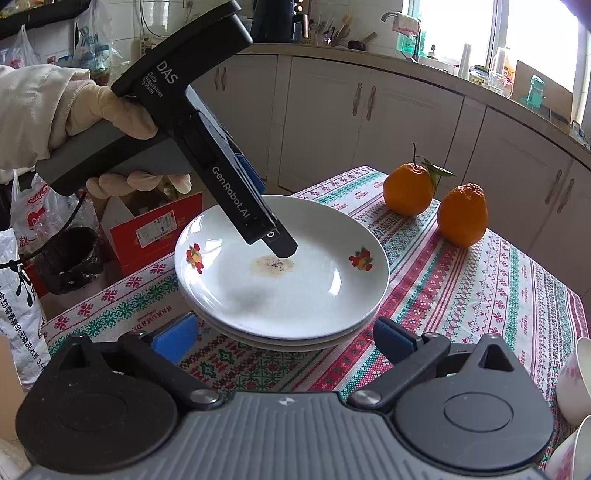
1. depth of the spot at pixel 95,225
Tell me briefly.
Somewhere near 33.5 inches.
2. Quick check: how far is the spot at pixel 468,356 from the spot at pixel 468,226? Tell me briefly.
About 12.6 inches.
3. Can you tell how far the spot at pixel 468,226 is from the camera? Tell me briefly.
I'd estimate 12.7 inches.
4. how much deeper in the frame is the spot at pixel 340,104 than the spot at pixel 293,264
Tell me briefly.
About 29.3 inches.
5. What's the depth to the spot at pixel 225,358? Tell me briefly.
Its depth is about 7.8 inches.
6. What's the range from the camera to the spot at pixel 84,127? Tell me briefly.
Looks like 5.8 inches.
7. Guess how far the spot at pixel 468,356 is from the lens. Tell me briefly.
The camera is 3.0 inches from the spot at pixel 468,356.
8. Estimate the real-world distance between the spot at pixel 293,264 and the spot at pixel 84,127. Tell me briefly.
About 8.7 inches, straight-line.
